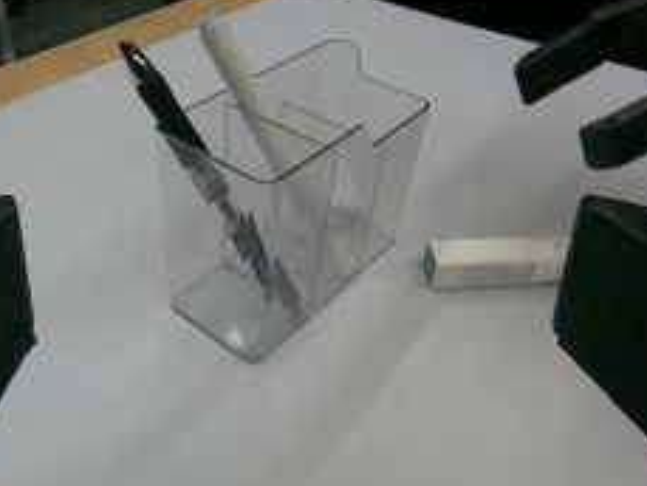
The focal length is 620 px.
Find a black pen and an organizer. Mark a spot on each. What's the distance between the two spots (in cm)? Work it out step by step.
Black pen: at (153, 91), depth ≈ 23.2 cm
Organizer: at (320, 204), depth ≈ 25.2 cm
Gap across the image ≈ 7.7 cm
Depth gap = 25.2 - 23.2 = 2.0 cm
Distance = √(gap across the image² + depth gap²) = √(7.7² + 2.0²) = 8.0 cm
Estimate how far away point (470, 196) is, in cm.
38.7
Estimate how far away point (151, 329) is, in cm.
29.9
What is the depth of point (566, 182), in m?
0.400
